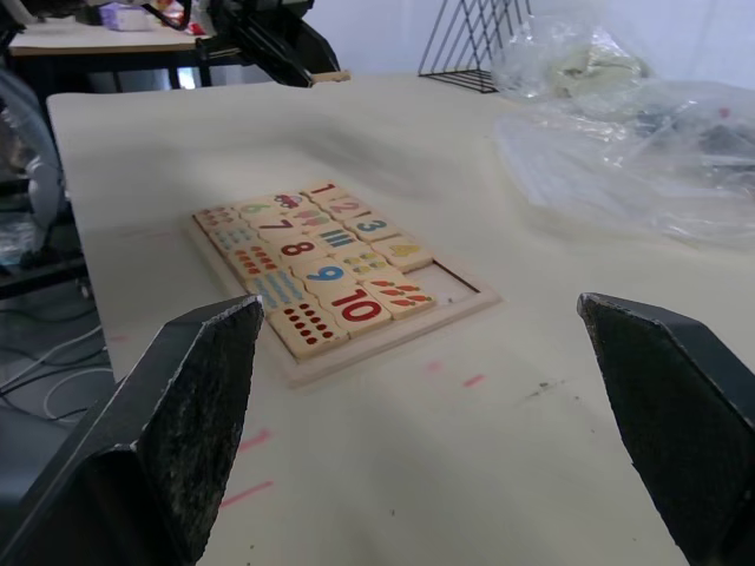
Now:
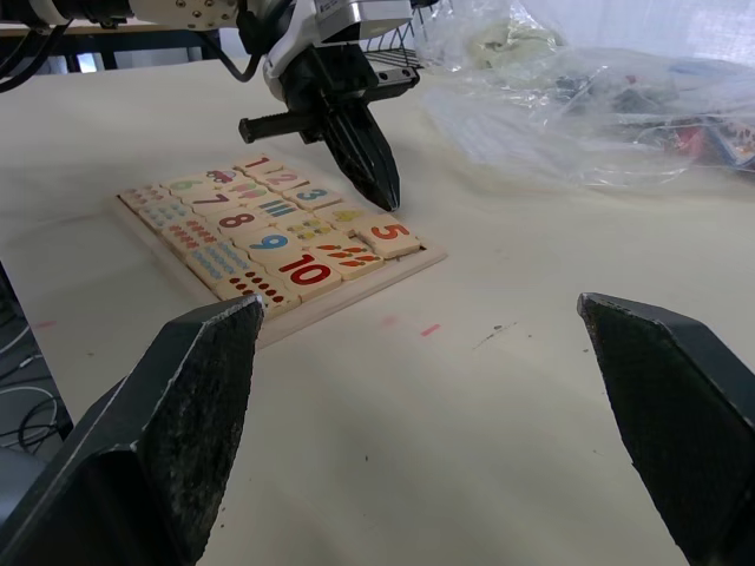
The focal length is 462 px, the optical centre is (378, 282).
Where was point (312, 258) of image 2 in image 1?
[364, 294]
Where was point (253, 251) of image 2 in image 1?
[309, 282]
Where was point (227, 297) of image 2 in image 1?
[280, 328]
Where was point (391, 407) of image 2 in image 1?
[425, 460]
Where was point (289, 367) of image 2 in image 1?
[331, 405]
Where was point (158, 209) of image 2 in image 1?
[227, 232]
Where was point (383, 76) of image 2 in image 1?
moved
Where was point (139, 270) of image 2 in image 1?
[204, 292]
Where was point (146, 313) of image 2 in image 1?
hidden
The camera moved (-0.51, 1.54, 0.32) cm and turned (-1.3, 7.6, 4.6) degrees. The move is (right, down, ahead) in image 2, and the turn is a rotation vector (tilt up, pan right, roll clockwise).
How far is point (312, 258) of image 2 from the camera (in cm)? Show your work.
Same point in image 1: (364, 294)
Lens distortion: small
Without the rotation = (364, 294) rotated by (1.3, -7.6, -4.6) degrees = (303, 287)
Disparity in y = 287 - 258 = 29 px
Pixels from centre = 287 - 282 = 5 px
Depth = (focal length · move down - pixels from centre · move ahead) / disparity = (462 · 1.54 - 5 · 0.32) / 29 = (711.48 - 1.6) / 29 = 709.88 / 29 = 24.5 cm
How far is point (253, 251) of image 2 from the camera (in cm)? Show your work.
Same point in image 1: (309, 282)
Lens distortion: small
Without the rotation = (309, 282) rotated by (1.3, -7.6, -4.6) degrees = (245, 280)
Disparity in y = 280 - 251 = 29 px
Pixels from centre = 280 - 282 = -2 px
Depth = (focal length · move down - pixels from centre · move ahead) / disparity = (462 · 1.54 - (-2) · 0.32) / 29 = (711.48 - (-0.64)) / 29 = 712.12 / 29 = 24.6 cm
